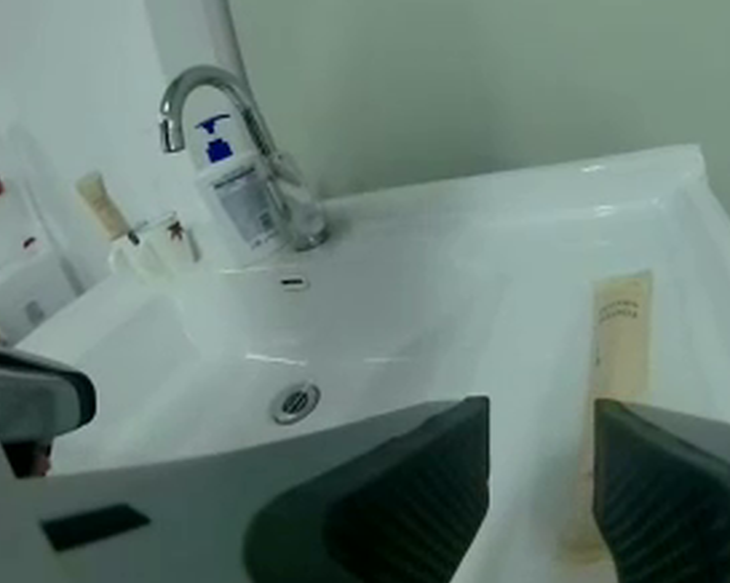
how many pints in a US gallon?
8 pints
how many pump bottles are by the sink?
There is one pump bottle.
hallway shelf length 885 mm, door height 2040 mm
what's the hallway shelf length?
The hallway shelf is 885 mm long.
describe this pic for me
A gripper with dark ridged jaws reaches over a white bathroom sink with a chrome faucet, a pump bottle with a blue top, a white cup and a beige tube lying on the right side.
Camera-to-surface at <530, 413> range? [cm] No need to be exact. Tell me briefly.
About 24 centimetres.
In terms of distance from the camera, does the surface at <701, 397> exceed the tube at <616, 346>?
No
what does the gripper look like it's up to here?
It looks like it's lining up to grasp the beige tube, or has just let go of it.
